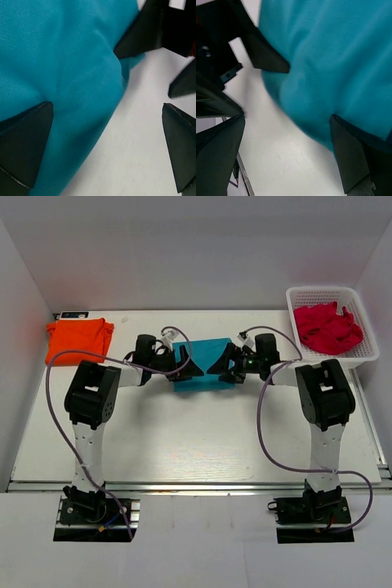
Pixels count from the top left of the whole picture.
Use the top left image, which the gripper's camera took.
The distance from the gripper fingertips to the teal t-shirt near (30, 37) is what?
About 7.1 centimeters.

